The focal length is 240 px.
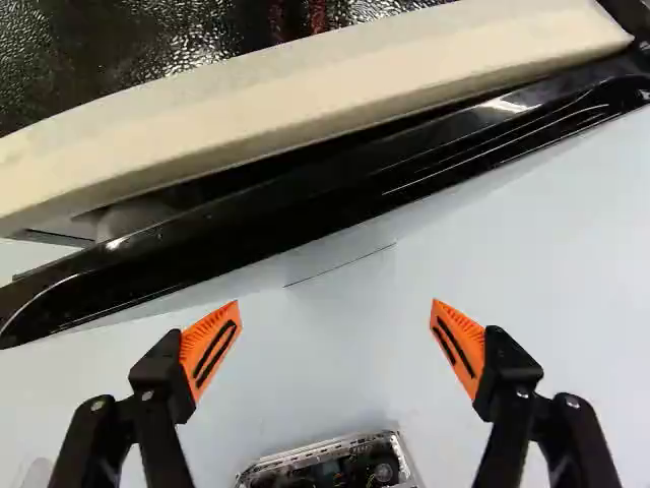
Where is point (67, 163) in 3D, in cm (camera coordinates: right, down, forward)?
(-14.8, -5.1, 13.0)

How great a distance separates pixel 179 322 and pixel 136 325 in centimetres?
16.2

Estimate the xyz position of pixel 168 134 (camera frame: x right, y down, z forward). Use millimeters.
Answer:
(-91, -66, 132)

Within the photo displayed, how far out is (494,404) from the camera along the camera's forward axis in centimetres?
10.9

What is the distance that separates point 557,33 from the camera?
141 mm

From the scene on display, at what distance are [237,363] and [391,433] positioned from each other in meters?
0.58

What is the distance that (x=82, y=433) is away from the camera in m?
0.09

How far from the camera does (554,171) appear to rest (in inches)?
38.15

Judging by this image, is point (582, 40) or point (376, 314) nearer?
point (582, 40)

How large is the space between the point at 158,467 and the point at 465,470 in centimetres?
117.2

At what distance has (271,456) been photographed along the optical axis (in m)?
0.82

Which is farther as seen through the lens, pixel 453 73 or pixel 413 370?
pixel 413 370

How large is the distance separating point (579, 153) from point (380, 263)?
0.97m

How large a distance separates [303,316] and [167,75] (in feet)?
2.75

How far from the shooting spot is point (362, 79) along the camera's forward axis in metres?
0.14

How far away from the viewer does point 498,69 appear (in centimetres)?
14.0

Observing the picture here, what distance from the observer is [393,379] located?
885mm

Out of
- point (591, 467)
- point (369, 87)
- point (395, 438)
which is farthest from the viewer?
point (395, 438)

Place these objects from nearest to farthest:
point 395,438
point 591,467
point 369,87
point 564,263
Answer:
1. point 591,467
2. point 369,87
3. point 395,438
4. point 564,263

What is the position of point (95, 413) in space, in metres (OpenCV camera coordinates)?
(-0.097, 0.065, 0.095)

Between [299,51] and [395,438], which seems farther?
[395,438]

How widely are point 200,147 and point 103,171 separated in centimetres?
5.5

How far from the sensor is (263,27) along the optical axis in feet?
0.47
